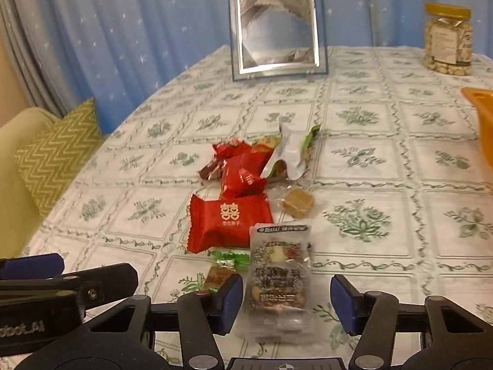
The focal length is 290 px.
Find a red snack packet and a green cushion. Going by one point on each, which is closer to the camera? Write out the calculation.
Red snack packet: pixel (220, 223), depth ≈ 20.3 cm
Green cushion: pixel (54, 158), depth ≈ 69.8 cm
Comparison: 20.3 < 69.8
Closer: red snack packet
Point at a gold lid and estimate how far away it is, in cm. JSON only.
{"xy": [437, 9], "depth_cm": 36.3}
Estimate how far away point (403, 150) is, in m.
0.275
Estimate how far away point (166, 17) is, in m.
0.676
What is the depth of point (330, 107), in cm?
35.9
